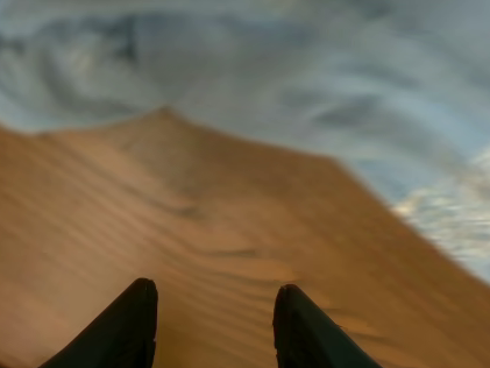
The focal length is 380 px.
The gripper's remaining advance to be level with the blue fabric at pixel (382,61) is 7.7 centimetres.
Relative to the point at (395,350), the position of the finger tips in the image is higher.
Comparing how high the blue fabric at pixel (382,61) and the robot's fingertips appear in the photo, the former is higher.
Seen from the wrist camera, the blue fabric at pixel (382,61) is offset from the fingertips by 6.4 centimetres to the right.
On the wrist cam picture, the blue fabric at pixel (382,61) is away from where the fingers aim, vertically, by 4.4 centimetres up.
